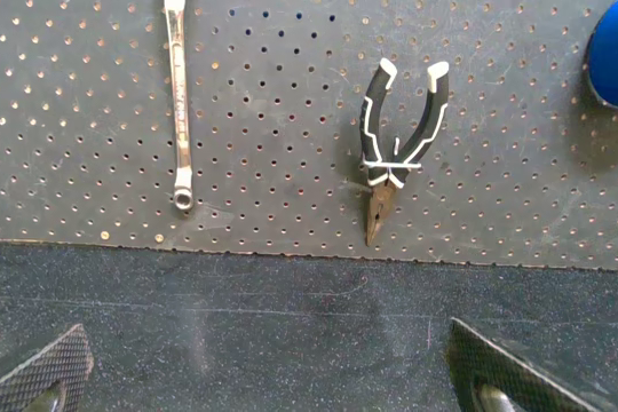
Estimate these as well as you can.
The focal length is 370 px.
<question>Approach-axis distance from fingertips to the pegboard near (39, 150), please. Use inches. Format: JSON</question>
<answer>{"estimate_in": 9.1}</answer>
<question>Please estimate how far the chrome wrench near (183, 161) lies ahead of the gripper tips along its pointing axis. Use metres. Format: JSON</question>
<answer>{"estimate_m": 0.233}</answer>
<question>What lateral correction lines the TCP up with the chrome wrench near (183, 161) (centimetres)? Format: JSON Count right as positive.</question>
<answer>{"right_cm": -8.1}</answer>
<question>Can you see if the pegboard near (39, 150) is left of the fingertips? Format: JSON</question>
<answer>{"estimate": true}</answer>
